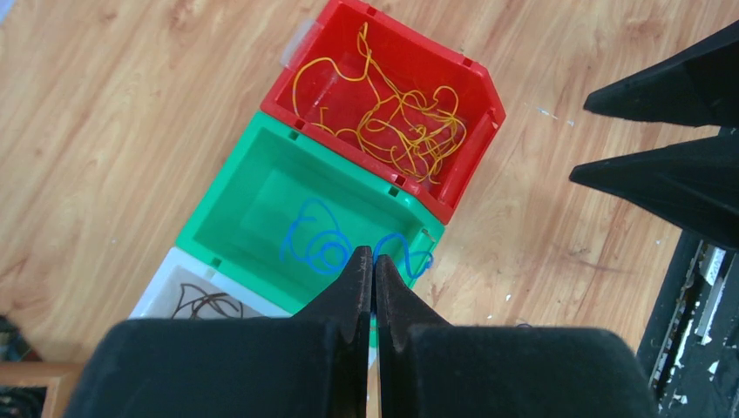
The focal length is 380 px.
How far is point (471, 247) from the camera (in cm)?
36.7
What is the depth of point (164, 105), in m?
0.367
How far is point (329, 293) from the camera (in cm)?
9.9
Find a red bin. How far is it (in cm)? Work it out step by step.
Pixel: (422, 65)
Opposite edges: (300, 43), (482, 156)
Apparent span = sqrt((482 - 300)^2 + (156 - 43)^2) = 214 px
Actual span: about 18.3 cm
Distance = focal length * actual span / apparent span = 380 * 18.3 / 214 = 32.5 cm
